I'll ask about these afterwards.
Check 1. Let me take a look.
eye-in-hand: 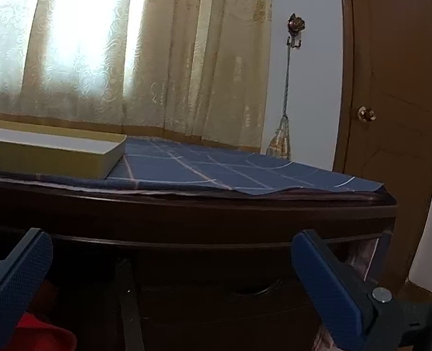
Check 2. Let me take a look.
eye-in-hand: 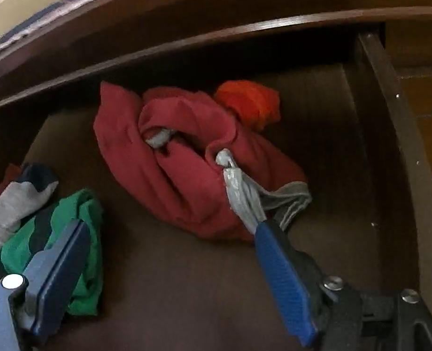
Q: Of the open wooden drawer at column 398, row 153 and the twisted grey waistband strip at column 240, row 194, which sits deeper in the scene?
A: The twisted grey waistband strip sits farther back.
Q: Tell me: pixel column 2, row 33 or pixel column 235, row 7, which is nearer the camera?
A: Pixel column 235, row 7 is closer.
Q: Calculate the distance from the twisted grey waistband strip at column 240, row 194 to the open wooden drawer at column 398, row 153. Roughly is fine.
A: Around 9 cm, point to point.
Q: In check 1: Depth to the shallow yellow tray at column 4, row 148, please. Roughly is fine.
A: Somewhere near 21 cm.
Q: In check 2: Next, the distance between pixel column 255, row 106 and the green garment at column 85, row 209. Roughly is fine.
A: Looks like 16 cm.
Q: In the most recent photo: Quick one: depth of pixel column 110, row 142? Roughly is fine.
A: Pixel column 110, row 142 sits about 20 cm away.
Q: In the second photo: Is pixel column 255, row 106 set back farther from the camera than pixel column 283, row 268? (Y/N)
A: Y
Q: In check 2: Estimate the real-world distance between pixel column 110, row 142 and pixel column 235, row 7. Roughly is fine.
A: Around 13 cm.
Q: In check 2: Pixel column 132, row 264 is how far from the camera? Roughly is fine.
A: It's roughly 21 cm from the lens.
